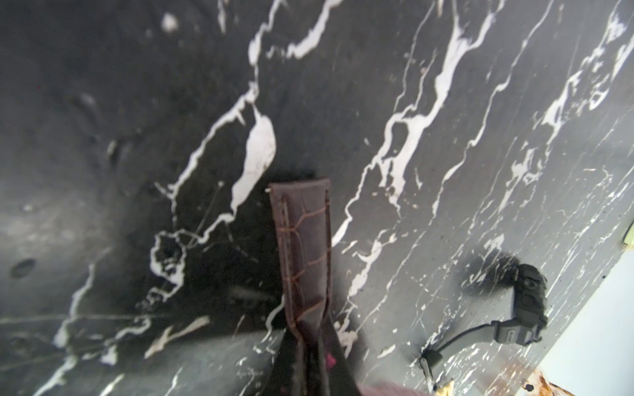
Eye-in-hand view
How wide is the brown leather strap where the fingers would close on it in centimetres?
about 1.7 cm
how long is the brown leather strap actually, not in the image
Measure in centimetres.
about 5.4 cm
